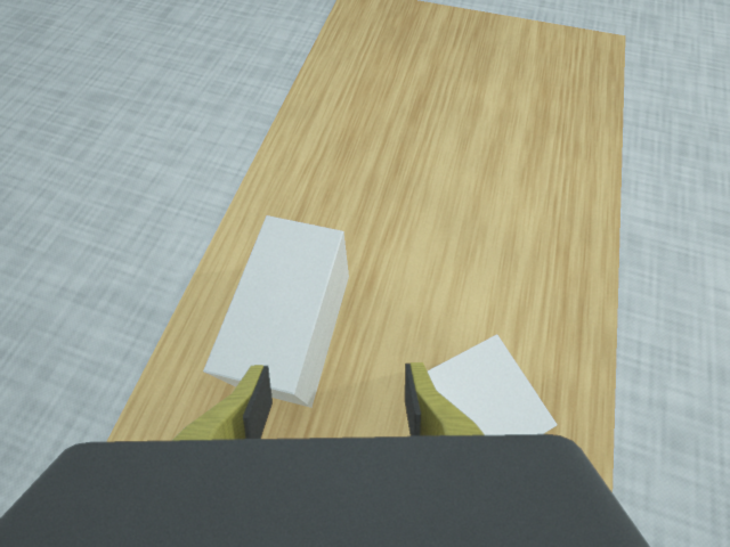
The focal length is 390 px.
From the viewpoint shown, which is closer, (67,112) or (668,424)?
(668,424)

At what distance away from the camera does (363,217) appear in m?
0.302

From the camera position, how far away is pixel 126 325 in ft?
0.882

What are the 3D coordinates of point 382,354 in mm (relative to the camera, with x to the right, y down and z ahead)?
(12, 54, 258)

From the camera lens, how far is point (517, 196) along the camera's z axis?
30.9cm

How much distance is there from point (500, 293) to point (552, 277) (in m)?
0.041

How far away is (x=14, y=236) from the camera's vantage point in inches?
11.77

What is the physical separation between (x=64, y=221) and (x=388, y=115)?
27.8 cm

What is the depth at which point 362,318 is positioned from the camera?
0.268 metres

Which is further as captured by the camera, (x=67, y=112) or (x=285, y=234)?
(x=67, y=112)

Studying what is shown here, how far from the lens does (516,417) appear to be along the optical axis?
19.3cm

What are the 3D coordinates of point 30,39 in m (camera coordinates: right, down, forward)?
(-0.339, -0.238, 0.395)

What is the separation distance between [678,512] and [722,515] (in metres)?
0.024

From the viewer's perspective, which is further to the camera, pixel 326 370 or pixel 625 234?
pixel 625 234

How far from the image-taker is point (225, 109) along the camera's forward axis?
352mm

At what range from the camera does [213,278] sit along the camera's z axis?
0.924 feet

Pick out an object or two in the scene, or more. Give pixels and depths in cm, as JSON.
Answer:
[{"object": "cube", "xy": [492, 391], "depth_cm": 19.8}, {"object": "box", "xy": [284, 309], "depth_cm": 20.3}]

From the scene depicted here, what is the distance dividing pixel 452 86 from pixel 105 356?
1.170 ft
